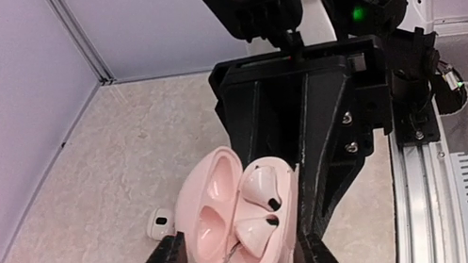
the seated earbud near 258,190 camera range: 115 mm
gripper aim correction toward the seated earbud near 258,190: right: 7 mm; up: 2 mm
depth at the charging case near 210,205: 113 mm
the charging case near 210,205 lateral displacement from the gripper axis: left: 10 mm
